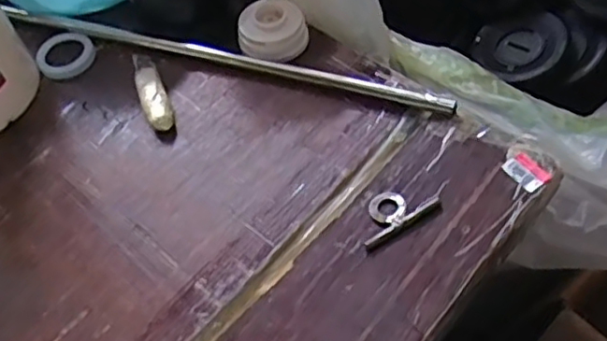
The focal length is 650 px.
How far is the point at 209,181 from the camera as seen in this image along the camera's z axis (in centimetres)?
55.5

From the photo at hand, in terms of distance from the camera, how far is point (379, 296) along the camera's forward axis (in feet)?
1.558

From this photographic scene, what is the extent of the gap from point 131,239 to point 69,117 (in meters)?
0.160

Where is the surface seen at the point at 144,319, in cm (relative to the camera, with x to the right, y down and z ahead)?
(-11.9, 11.1, 48.8)

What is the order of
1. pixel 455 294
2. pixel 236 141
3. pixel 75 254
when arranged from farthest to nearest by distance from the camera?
pixel 236 141, pixel 75 254, pixel 455 294

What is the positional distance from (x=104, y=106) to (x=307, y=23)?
0.699 ft

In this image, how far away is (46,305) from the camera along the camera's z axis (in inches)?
19.82

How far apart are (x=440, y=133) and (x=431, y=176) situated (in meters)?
0.053

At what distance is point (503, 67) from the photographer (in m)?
0.852

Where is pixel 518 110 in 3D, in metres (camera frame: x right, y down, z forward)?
(0.198, -0.055, 0.588)

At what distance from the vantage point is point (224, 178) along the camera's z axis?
55.4 centimetres

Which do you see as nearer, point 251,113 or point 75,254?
point 75,254

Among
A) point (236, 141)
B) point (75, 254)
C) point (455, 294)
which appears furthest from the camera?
point (236, 141)

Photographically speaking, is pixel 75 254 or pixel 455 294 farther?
pixel 75 254

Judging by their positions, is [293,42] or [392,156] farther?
[293,42]

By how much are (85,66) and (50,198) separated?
0.523 feet

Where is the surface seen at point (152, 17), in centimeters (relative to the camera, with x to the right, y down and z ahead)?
(-15.1, -15.4, 65.5)

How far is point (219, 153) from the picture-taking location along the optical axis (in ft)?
1.879

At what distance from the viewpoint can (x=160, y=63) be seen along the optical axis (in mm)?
641

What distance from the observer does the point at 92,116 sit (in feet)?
2.019

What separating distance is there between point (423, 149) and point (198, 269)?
214mm

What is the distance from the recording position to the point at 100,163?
1.904ft

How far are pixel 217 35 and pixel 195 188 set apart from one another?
190 millimetres
